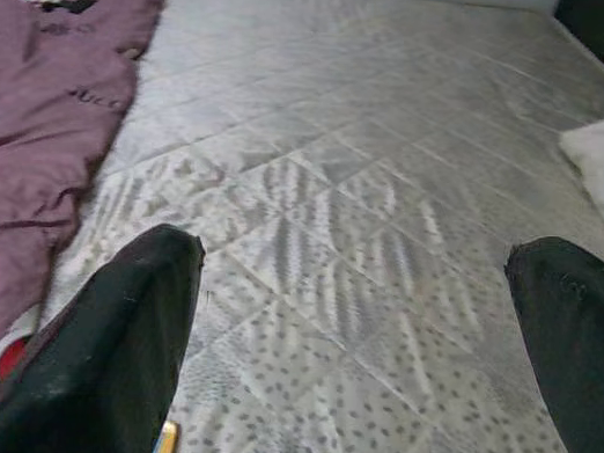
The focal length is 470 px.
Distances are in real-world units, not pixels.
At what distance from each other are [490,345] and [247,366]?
0.870ft

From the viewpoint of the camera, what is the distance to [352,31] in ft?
3.57

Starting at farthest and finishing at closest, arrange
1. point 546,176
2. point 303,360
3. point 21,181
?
point 546,176
point 21,181
point 303,360

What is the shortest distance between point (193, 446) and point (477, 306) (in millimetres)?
345

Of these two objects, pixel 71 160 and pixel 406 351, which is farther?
pixel 71 160

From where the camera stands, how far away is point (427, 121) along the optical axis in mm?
844

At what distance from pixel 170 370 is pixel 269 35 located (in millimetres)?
1023

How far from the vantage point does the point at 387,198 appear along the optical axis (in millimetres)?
671

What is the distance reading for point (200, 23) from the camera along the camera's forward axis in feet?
3.29

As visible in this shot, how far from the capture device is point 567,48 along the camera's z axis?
1.19 m

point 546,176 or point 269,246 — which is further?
point 546,176

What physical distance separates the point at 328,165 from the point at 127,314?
0.66 metres

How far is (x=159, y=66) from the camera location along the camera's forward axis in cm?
85.3

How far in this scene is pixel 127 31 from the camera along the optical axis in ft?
2.90

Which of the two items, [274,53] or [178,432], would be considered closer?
[178,432]

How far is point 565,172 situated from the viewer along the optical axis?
30.96 inches

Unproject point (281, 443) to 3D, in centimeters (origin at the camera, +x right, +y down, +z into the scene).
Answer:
(-1.8, 19.1, 41.4)

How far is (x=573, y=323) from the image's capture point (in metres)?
0.08

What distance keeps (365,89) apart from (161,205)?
47.8 centimetres

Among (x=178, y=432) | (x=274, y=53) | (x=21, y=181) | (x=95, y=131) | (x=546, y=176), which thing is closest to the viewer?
(x=178, y=432)

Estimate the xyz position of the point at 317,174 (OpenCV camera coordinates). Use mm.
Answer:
(23, -75, 691)

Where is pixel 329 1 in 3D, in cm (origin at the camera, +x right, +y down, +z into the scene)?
(7.0, -57.3, 120.6)

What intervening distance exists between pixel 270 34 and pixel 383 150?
43.3cm
